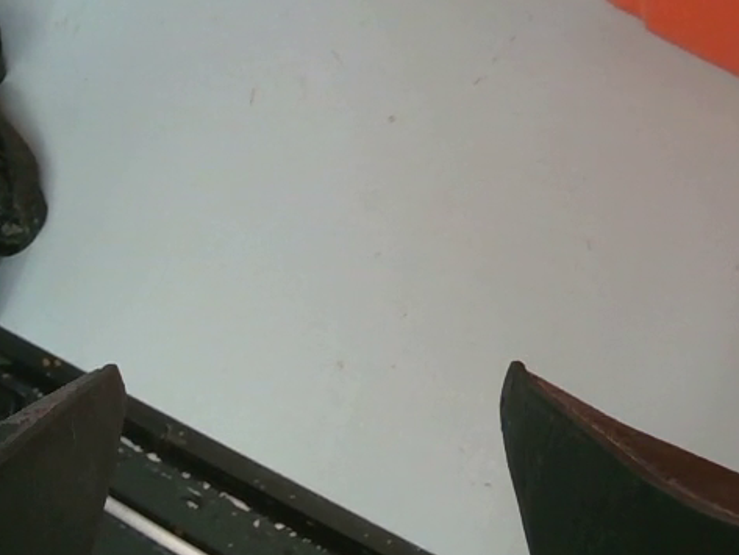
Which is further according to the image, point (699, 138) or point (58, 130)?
point (58, 130)

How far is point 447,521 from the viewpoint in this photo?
1.366 ft

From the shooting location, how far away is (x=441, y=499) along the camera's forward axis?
41.8 centimetres

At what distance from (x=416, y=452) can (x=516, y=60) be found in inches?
9.71

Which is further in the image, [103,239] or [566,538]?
[103,239]

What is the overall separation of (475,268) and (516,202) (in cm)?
4.5

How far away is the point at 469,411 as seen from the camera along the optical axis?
0.41 metres

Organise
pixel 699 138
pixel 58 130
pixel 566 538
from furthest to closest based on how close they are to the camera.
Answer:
pixel 58 130 > pixel 699 138 > pixel 566 538

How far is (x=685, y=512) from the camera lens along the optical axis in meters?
0.08

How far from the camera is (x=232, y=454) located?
467mm

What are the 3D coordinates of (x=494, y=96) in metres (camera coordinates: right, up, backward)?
(0.074, 0.109, -0.418)

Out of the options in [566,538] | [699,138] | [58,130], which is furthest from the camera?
[58,130]

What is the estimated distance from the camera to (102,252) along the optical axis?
0.51 meters

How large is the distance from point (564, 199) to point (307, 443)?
0.738 ft

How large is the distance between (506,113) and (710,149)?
0.11 meters

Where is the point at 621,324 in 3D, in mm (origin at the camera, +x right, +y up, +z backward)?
(140, -27, -390)

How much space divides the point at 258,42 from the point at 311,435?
27.4 cm

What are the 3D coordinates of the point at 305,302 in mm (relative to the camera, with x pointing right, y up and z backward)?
(-44, -17, -452)

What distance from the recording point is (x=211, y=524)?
0.47m

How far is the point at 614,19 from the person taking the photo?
39.9cm

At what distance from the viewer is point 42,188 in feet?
1.75

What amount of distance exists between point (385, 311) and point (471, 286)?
0.06 metres
